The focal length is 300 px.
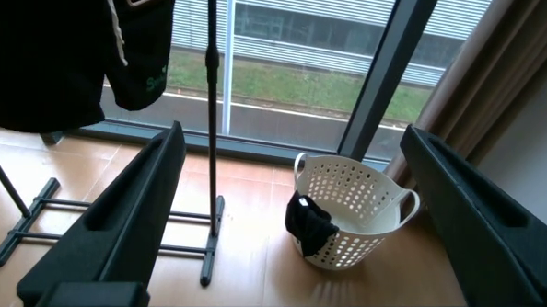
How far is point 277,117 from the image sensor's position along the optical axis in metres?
1.552

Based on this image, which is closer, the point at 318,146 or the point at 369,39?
the point at 369,39

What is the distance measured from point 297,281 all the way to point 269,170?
60.4 cm

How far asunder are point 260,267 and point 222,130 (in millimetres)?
772

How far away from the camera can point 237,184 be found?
1.497 m

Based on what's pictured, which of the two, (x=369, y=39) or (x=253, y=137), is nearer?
(x=369, y=39)

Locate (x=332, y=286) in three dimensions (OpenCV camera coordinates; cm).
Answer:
(23.9, 53.6, 119.1)

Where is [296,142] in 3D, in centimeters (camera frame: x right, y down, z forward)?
(13.1, -6.1, 166.8)

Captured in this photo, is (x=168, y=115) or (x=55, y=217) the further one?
(x=168, y=115)

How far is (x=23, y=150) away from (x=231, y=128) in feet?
3.460

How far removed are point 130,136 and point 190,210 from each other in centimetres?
56.6

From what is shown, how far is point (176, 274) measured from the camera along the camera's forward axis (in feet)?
3.699

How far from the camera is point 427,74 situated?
124.8 cm

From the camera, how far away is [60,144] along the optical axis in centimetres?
152.1

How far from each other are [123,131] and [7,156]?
0.540 m

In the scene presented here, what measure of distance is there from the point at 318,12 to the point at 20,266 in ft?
4.833

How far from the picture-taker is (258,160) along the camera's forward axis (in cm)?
162.8

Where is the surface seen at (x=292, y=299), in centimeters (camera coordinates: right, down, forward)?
(7.2, 55.6, 112.7)

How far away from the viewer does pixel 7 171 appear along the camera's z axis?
1.354 m

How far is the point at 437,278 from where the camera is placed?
50.81 inches

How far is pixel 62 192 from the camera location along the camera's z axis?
4.319 ft
